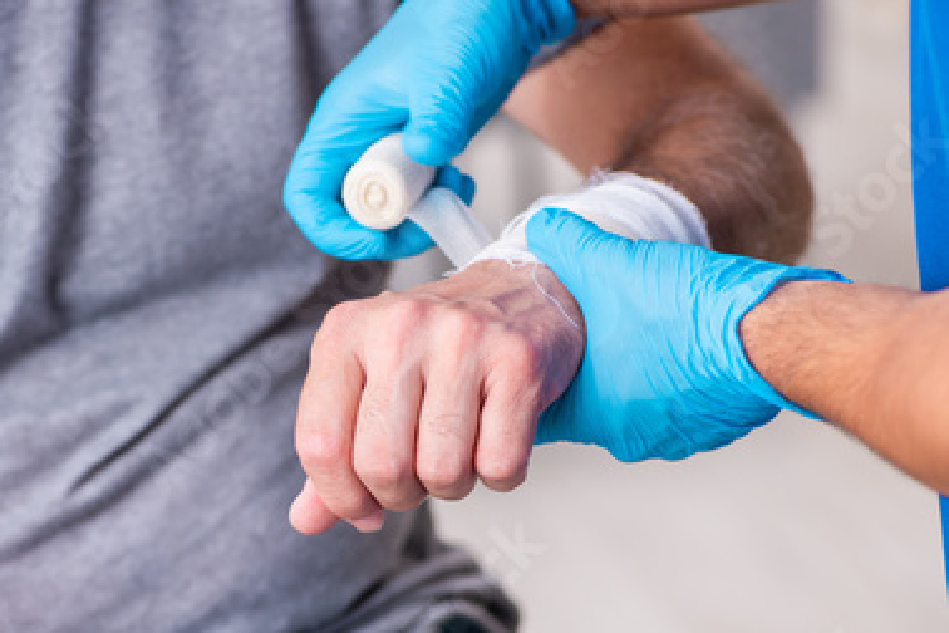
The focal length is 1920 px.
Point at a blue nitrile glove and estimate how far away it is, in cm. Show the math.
Position in the image: (659, 340)
Edges: (561, 209), (726, 443)
Size in pixels = √((726 − 561)² + (443 − 209)²) = 286 px
True size ≈ 11.5 cm
Distance = focal length × true size ÷ size in pixels = 1920 × 11.5 ÷ 286 = 77.2 cm
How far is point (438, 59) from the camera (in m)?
0.865
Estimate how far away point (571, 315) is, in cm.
80.1
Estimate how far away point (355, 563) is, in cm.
93.8
